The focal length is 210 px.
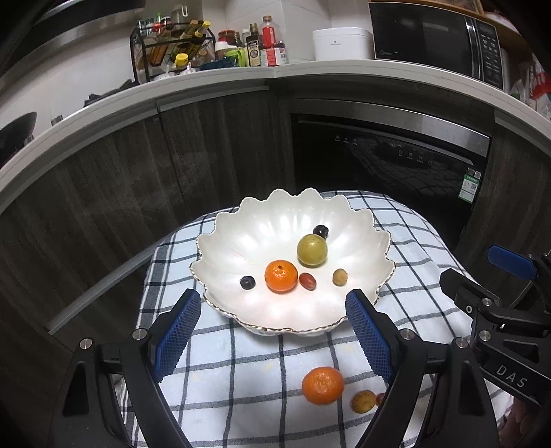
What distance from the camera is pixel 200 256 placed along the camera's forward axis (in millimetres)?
297

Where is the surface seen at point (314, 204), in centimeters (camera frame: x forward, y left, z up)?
(38.8, -7.8, 5.7)

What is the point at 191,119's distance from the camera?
44.0 cm

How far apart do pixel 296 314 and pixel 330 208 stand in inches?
7.97

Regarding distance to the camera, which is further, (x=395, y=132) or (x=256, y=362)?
(x=395, y=132)

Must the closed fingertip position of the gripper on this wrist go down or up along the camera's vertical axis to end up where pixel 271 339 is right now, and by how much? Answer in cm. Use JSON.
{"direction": "down", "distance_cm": 9.9}

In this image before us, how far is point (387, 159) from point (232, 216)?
0.424m

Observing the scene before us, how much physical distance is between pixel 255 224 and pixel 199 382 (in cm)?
27.8

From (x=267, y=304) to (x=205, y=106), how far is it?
48.3cm

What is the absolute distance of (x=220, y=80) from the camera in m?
0.420

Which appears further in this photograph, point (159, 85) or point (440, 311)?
point (159, 85)

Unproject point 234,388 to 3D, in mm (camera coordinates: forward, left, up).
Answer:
(196, 45, -178)

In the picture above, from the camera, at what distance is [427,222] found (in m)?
0.381

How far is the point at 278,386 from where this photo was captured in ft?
0.643

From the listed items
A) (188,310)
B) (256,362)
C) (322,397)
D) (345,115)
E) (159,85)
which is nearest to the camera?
(188,310)

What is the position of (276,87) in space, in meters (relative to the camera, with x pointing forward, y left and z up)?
(0.572, -0.010, 0.481)

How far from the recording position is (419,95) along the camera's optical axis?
12.38 inches

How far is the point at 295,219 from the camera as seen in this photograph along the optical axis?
398 millimetres

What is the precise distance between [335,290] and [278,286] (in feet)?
0.275

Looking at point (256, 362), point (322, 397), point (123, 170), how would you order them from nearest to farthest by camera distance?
point (322, 397) < point (256, 362) < point (123, 170)

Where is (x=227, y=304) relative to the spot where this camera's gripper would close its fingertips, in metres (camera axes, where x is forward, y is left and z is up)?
(0.127, 0.058, -0.055)

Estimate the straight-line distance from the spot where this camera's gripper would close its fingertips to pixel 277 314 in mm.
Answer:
154

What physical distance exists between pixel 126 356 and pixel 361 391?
22.3 cm

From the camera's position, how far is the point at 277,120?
0.641 meters

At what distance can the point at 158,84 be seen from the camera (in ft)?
1.054

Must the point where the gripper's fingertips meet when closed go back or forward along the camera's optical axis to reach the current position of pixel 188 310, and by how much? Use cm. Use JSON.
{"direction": "back", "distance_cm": 3.6}

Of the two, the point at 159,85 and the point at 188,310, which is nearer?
the point at 188,310
